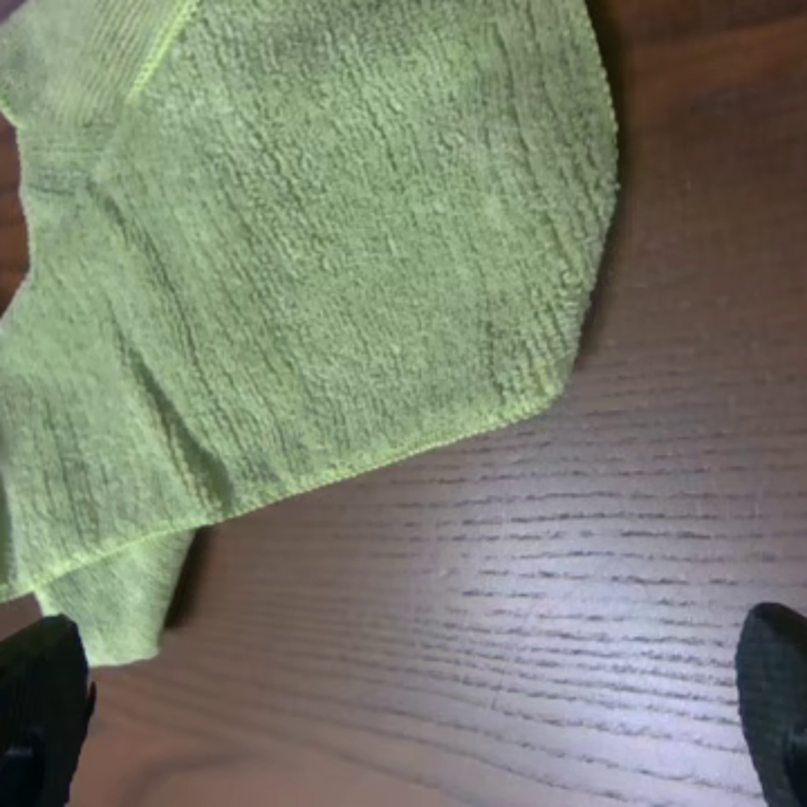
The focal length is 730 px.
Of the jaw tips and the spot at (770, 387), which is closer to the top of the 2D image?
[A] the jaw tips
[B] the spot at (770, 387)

B

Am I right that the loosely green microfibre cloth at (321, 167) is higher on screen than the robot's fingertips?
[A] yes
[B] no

A

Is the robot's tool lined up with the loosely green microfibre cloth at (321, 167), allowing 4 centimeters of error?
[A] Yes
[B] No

B

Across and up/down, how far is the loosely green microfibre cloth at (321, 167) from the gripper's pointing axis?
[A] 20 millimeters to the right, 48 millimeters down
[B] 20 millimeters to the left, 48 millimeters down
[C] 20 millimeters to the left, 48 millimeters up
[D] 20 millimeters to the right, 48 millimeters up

C

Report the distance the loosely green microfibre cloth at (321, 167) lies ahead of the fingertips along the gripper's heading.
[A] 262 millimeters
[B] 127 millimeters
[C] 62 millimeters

B

